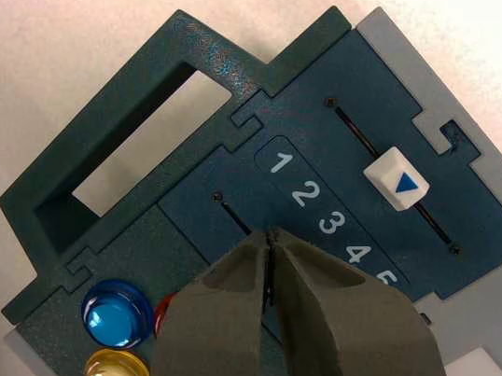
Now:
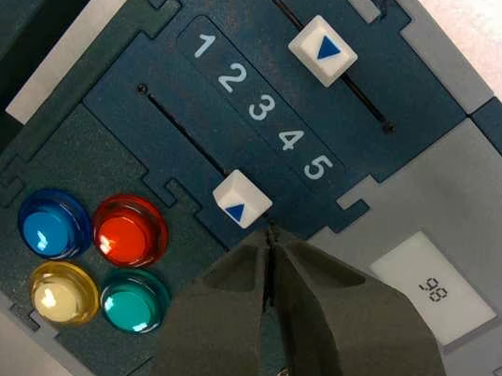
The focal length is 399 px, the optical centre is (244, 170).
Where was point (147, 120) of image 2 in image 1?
[219, 225]
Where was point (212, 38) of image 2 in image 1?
[289, 157]
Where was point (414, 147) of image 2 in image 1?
[479, 269]
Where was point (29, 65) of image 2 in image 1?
[102, 157]
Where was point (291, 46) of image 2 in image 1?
[367, 172]
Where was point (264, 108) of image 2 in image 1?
[334, 223]
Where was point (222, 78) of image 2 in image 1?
[295, 193]
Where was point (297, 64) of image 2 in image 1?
[369, 187]
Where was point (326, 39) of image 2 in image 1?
[405, 175]
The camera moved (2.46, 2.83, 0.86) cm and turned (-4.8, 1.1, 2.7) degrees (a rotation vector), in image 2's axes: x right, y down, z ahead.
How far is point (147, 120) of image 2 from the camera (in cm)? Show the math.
Same point in image 1: (219, 225)
Lens distortion: small
Without the rotation = (219, 225) rotated by (4.8, -1.1, -2.7) degrees = (213, 193)
Shift in y = 193 - 120 = 73 px
Pixels from centre = 193 - 170 = 23 px
Depth = (focal length * move down - pixels from centre * move ahead) / shift = (399 * 2.83 - 23 * 0.86) / 73 = (1129.17 - 19.78) / 73 = 1109.39 / 73 = 15.2 cm
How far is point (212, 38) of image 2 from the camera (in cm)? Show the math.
Same point in image 1: (289, 157)
Lens distortion: small
Without the rotation = (289, 157) rotated by (4.8, -1.1, -2.7) degrees = (280, 121)
Shift in y = 121 - 38 = 83 px
Pixels from centre = 121 - 170 = -49 px
Depth = (focal length * move down - pixels from centre * move ahead) / shift = (399 * 2.83 - (-49) * 0.86) / 83 = (1129.17 - (-42.14)) / 83 = 1171.31 / 83 = 14.1 cm
